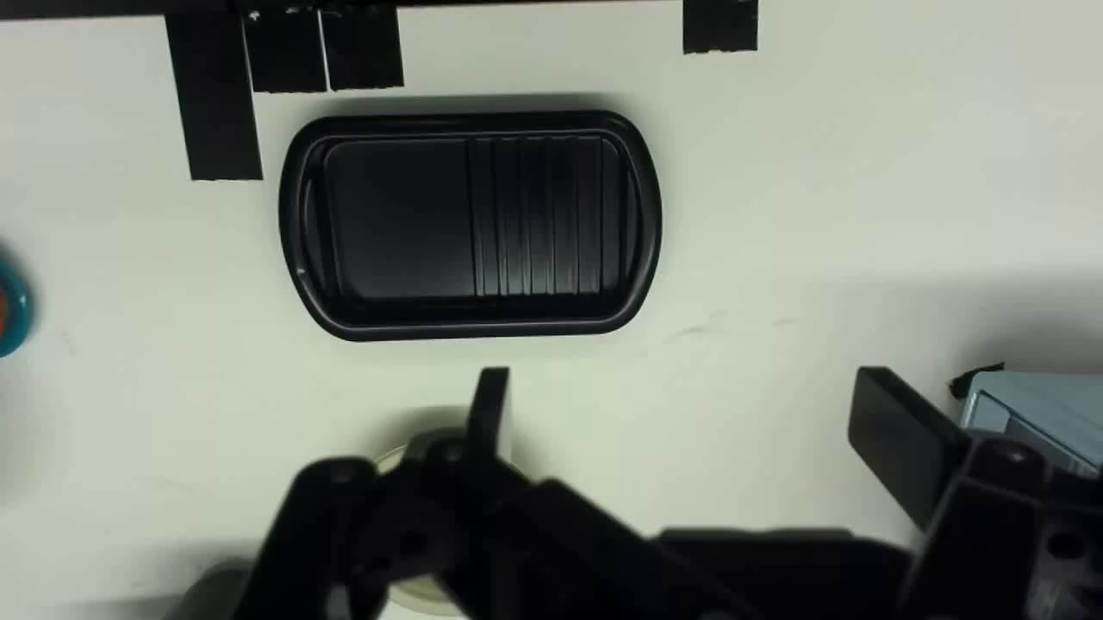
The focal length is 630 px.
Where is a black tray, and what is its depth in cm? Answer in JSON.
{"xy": [472, 222], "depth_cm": 44.3}
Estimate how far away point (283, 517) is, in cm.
9.8
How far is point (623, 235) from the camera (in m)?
0.444
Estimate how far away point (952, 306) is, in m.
0.477
